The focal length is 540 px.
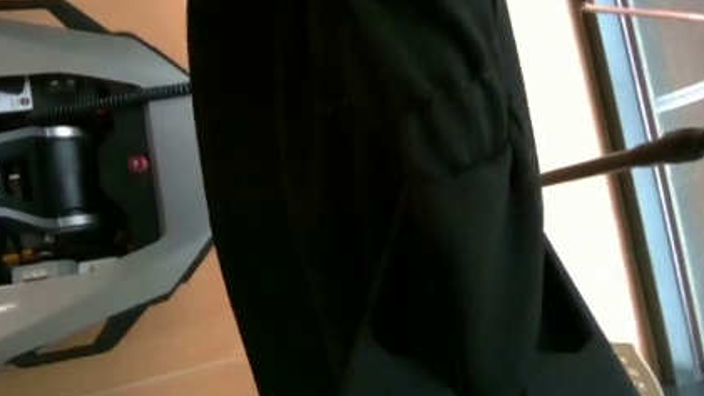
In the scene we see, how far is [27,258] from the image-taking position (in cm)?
103.2

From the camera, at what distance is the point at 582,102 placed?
1.363m

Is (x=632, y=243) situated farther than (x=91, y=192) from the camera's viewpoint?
Yes

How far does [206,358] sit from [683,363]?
1.163m

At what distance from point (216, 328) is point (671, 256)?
112.8 cm

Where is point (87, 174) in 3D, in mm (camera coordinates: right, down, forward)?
(-454, -40, 989)

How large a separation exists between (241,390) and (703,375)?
3.758ft

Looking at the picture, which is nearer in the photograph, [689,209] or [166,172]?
[166,172]

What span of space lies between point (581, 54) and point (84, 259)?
1.252 m

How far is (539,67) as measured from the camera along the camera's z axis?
135.7cm

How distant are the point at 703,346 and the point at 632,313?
0.627 feet

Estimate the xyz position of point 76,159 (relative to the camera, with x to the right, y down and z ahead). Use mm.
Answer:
(-471, -66, 983)

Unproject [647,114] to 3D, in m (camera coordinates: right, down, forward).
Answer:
(0.767, -0.218, 1.307)

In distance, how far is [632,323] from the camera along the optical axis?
133.1cm

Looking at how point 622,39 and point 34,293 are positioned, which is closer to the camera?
point 34,293

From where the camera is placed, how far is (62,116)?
0.971m

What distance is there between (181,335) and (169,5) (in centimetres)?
72.1

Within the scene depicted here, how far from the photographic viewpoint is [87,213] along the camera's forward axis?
990mm

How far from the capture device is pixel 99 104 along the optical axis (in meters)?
0.957

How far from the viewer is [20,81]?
96.2cm

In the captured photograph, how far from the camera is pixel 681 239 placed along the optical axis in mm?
1282
